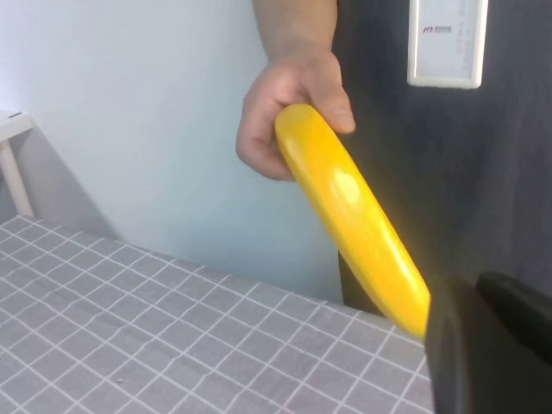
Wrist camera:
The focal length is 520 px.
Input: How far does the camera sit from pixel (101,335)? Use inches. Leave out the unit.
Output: 27.5
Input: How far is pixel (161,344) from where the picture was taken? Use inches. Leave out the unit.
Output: 26.7
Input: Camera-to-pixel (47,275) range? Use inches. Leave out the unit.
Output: 32.1
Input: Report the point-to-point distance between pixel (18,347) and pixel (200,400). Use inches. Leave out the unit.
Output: 10.5
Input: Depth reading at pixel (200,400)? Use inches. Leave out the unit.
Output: 23.6
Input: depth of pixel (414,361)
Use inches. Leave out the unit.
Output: 25.1
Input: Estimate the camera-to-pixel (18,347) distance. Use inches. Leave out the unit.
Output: 27.1
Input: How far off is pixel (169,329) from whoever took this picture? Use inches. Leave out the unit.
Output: 27.6
